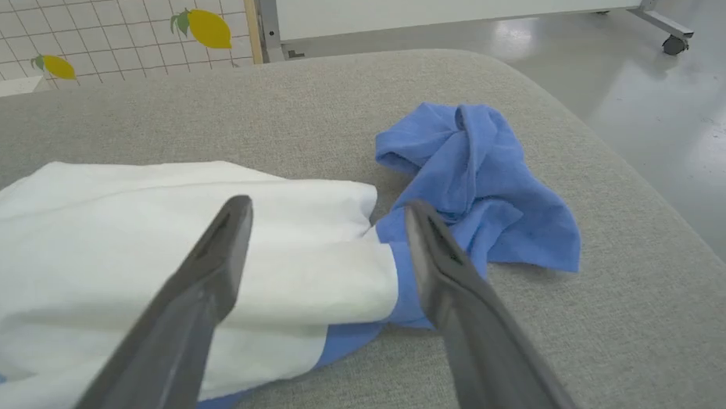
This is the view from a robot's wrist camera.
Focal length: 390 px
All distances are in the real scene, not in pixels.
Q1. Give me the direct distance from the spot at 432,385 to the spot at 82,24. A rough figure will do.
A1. around 88 centimetres

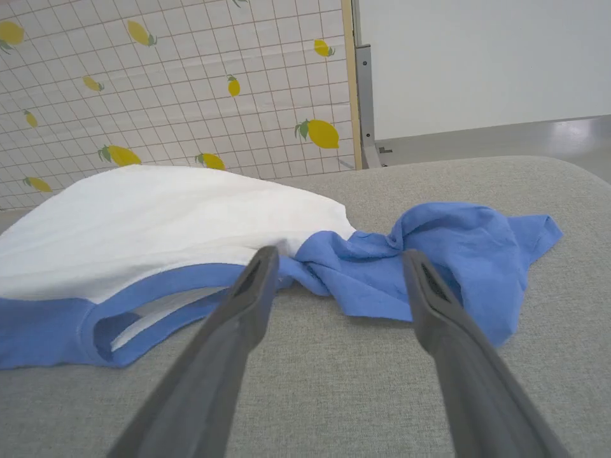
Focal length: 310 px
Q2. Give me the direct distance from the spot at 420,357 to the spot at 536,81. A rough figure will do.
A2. around 106 centimetres

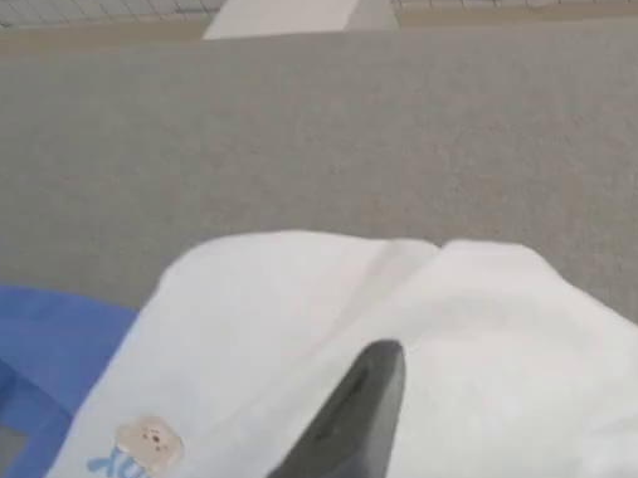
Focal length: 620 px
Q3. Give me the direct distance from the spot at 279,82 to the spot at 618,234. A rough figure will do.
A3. around 25 centimetres

